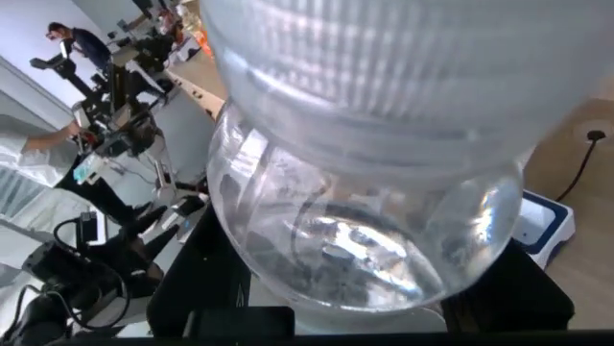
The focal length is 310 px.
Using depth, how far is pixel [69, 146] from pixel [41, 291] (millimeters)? They're about 1856 mm apart.
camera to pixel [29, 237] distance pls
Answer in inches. It's 84.1 in away.
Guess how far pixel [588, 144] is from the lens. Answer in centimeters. The depth is 58.6 cm.
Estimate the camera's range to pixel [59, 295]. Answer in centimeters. Close to 48.7 cm.
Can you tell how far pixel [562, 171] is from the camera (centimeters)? Roughly 58.3 cm.
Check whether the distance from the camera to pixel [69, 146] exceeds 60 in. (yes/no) Yes.
